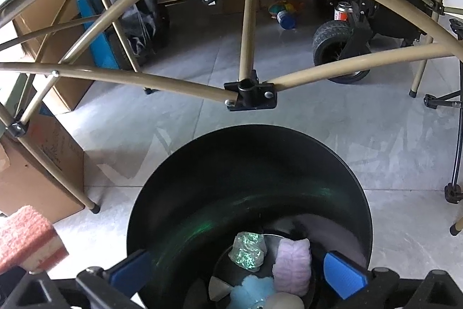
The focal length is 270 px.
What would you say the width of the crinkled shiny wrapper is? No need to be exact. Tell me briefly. About 6 cm across.
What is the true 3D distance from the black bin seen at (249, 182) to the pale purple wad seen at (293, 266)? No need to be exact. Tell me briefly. Roughly 15 cm in a straight line.
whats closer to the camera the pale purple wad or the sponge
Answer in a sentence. The sponge is closer.
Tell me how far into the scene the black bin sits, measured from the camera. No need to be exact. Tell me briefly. 35 cm or so.
